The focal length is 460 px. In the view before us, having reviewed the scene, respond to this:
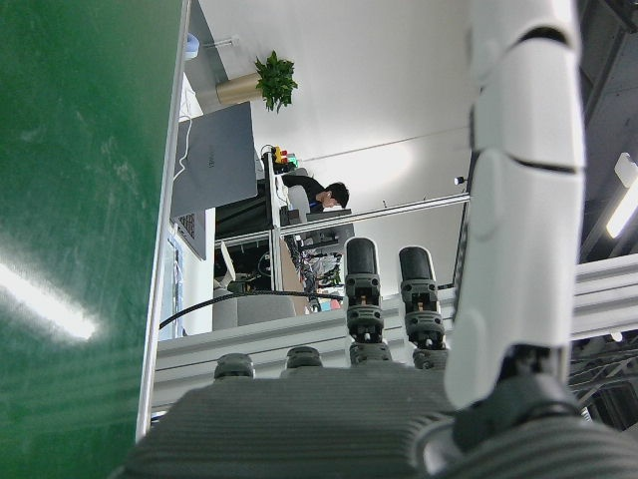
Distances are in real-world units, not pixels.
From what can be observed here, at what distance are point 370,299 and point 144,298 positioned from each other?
0.578ft

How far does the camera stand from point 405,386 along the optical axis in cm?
9.8

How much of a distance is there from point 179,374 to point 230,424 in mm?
383

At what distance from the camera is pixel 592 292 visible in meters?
0.414

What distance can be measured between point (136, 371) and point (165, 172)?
18.6 centimetres

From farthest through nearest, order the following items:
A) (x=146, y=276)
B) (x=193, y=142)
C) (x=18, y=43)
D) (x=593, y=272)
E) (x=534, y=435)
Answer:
(x=193, y=142) → (x=593, y=272) → (x=146, y=276) → (x=18, y=43) → (x=534, y=435)

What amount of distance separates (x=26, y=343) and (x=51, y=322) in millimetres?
20

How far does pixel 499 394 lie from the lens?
0.232 feet

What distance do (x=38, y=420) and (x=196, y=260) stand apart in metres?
1.112

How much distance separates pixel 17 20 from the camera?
0.743 feet

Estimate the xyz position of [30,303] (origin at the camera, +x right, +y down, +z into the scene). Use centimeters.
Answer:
(-12.6, 2.7, 20.0)

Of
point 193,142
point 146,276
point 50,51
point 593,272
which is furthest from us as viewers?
point 193,142

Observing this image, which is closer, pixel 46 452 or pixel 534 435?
pixel 534 435

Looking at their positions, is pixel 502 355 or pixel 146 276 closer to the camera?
pixel 502 355

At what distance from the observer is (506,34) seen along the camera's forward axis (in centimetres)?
7.9

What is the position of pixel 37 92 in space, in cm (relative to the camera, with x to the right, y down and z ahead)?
(-14.3, -7.6, 23.2)

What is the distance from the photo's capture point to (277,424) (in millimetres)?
85

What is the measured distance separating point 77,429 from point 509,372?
0.718 ft

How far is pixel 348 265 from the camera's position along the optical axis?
0.228 metres

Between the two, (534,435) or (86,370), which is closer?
(534,435)

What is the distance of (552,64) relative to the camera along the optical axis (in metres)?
0.076

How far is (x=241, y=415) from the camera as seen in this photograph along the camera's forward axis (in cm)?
8.8

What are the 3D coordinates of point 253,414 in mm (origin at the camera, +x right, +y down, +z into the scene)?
(-13, 33, 88)
